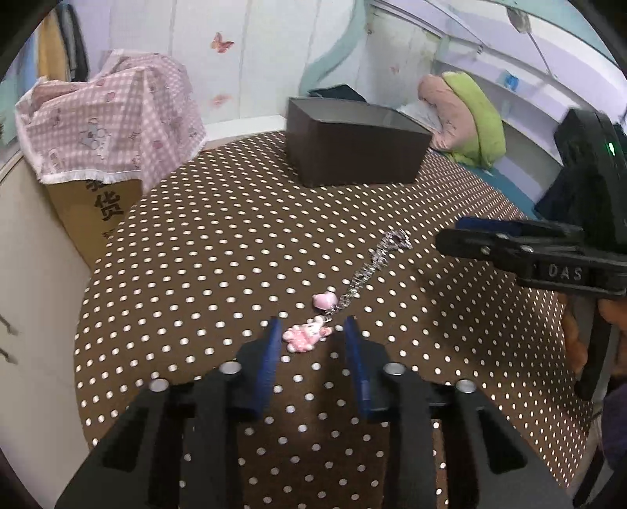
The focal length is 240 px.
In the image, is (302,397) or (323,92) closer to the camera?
(302,397)

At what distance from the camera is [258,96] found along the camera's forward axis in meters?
1.172

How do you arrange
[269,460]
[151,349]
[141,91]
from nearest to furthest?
[269,460]
[151,349]
[141,91]

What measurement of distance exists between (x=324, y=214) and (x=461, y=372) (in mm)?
160

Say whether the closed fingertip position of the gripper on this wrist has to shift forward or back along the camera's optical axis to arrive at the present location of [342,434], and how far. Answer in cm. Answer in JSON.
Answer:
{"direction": "back", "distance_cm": 3.4}

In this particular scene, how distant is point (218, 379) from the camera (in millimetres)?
67

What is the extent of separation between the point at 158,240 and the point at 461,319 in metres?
0.234

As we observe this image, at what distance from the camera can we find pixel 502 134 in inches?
40.66

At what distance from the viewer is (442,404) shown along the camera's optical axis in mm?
61

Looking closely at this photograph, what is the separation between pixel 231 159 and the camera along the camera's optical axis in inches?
9.74

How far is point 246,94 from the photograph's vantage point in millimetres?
1122

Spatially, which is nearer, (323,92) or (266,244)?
(266,244)

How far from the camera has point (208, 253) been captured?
15.7cm

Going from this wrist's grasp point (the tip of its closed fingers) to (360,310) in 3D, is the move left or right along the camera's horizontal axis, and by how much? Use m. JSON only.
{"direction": "right", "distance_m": 0.028}

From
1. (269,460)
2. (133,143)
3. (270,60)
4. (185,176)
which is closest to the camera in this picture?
(269,460)

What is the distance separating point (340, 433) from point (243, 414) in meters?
0.062

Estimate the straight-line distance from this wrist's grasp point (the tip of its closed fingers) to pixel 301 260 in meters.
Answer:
0.051

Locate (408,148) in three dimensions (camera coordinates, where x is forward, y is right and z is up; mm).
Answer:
(219, 97, 119)

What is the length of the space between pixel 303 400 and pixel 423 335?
0.084 m

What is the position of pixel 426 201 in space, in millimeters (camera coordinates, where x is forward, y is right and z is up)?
(243, 124, 67)

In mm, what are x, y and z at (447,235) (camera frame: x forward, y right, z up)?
(141, 86, 18)

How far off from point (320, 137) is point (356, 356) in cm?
17.2

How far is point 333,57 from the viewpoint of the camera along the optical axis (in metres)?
1.110

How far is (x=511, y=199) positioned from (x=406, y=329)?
1.481 metres

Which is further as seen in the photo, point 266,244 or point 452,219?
point 452,219

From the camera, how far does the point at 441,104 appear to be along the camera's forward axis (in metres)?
1.085

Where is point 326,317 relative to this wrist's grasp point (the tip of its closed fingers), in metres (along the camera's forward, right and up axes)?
(0.008, 0.007, 0.003)
